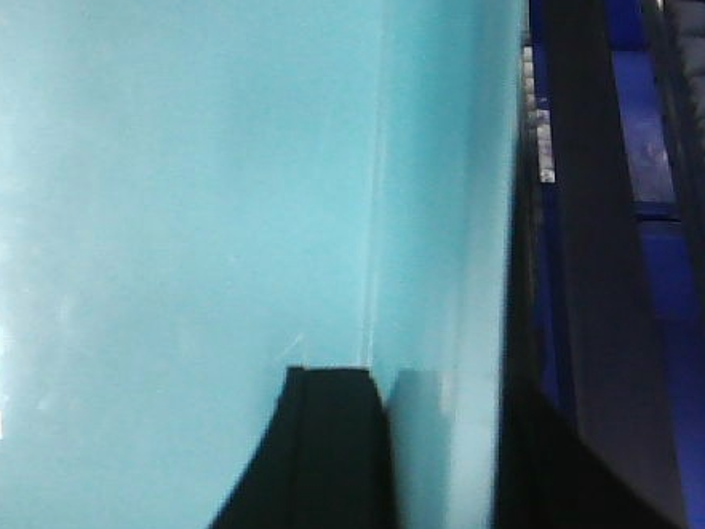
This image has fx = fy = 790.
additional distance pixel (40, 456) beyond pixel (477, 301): 9.1 centimetres
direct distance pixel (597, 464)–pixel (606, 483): 0.4 centimetres
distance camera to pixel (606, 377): 32.1 centimetres
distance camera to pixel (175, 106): 18.9 centimetres
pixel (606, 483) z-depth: 8.1 centimetres
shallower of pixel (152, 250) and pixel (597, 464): pixel (597, 464)
